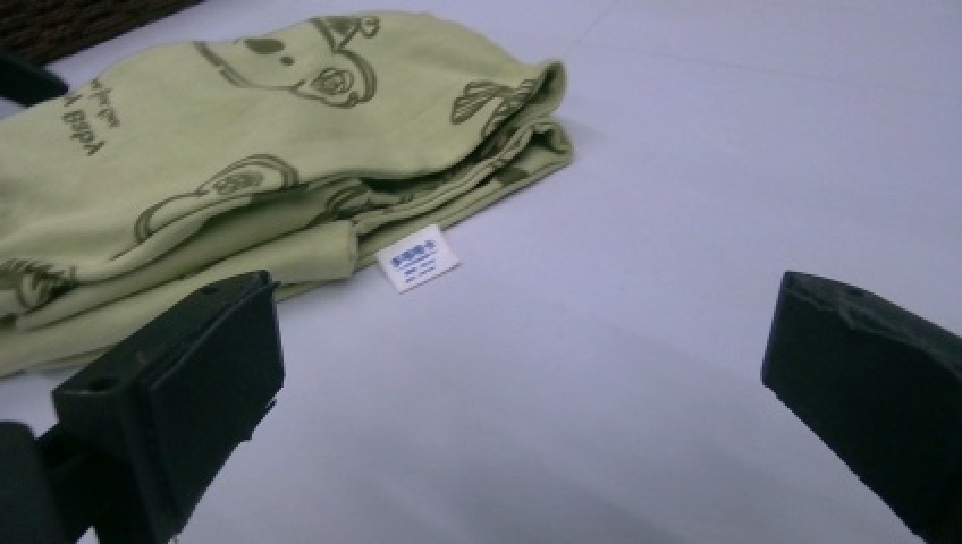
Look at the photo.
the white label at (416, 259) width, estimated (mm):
25
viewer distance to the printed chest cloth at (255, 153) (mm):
159
